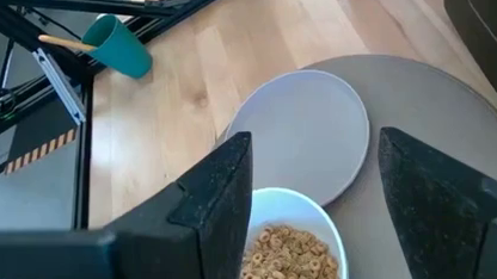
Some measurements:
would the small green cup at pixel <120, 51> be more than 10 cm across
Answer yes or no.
No.

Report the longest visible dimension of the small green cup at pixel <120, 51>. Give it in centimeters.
11.4 cm.

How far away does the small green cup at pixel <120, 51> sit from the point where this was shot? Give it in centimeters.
62.9 cm.

